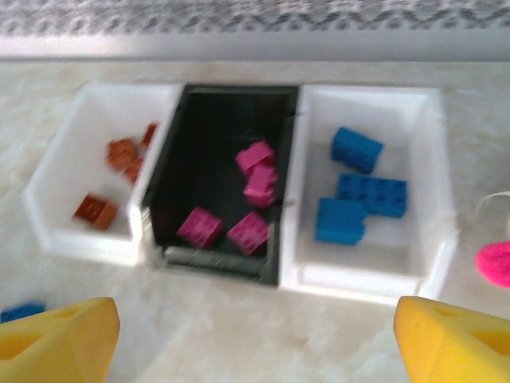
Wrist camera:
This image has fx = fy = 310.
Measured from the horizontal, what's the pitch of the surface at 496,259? 20 degrees
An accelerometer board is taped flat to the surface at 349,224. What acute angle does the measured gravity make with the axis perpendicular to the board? 2 degrees
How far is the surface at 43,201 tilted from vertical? 2 degrees
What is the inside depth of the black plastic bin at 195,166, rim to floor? 7.5cm
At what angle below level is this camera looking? 61 degrees
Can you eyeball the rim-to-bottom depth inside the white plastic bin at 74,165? 7.6cm
